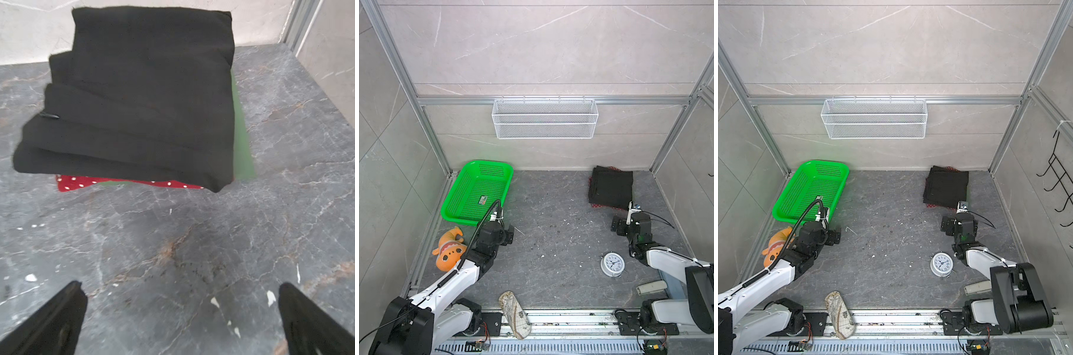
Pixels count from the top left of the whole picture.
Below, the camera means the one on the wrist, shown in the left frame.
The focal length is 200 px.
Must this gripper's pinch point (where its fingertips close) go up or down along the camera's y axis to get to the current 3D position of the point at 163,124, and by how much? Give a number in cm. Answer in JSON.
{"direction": "up", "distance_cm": 9.4}

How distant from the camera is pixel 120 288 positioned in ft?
0.56

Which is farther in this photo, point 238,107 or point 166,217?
point 238,107

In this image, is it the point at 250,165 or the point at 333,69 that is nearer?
the point at 250,165

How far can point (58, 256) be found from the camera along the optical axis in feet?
0.61

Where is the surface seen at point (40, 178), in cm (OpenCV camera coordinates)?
(-15.4, 0.1, 23.0)

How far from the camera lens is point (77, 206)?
8.32 inches

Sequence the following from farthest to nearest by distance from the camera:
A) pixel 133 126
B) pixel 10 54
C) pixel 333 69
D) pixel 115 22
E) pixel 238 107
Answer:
pixel 10 54 > pixel 333 69 > pixel 238 107 > pixel 115 22 > pixel 133 126

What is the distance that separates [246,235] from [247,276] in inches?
1.36

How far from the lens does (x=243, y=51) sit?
1.187ft

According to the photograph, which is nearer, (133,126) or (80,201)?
(133,126)

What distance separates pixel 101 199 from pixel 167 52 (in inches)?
6.57

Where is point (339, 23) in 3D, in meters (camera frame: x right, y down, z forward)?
(0.268, -0.237, 0.321)

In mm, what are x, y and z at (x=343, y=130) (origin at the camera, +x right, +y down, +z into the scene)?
(222, -58, 259)

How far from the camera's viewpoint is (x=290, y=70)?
329 mm

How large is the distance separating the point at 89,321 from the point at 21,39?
43.2 centimetres

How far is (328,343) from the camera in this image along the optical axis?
0.204 ft

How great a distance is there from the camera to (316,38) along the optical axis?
0.36 meters

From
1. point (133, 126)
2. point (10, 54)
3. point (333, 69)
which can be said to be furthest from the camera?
point (10, 54)

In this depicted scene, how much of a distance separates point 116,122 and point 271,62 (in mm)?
309

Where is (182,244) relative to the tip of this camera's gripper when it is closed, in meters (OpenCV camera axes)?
(0.001, 0.009, 0.094)

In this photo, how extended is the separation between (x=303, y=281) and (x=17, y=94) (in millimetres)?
429

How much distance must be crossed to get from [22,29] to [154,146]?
1.187 ft

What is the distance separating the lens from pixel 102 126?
0.573 ft

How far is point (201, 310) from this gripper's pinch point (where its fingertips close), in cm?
8.6

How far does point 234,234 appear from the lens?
19.3cm

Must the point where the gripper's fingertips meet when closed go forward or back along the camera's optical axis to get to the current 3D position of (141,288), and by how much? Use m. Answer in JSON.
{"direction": "forward", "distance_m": 0.076}
